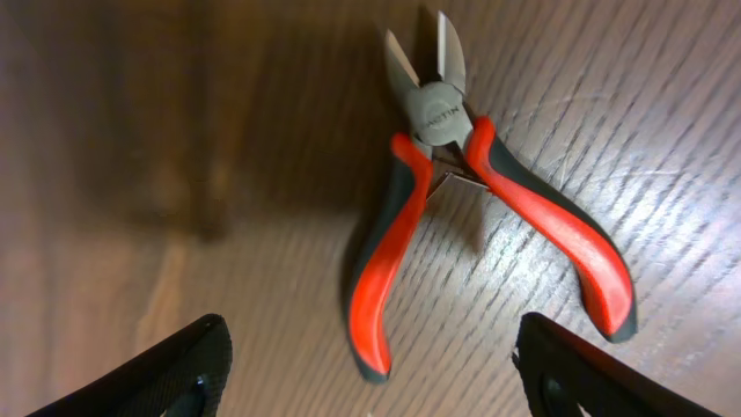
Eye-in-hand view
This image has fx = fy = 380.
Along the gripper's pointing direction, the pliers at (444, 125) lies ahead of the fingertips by 0.021 m.
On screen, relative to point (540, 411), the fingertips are higher.
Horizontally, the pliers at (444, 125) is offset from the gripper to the right.
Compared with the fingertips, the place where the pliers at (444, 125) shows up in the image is higher.
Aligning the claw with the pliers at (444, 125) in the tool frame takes 0.019 m right and 0.051 m up.
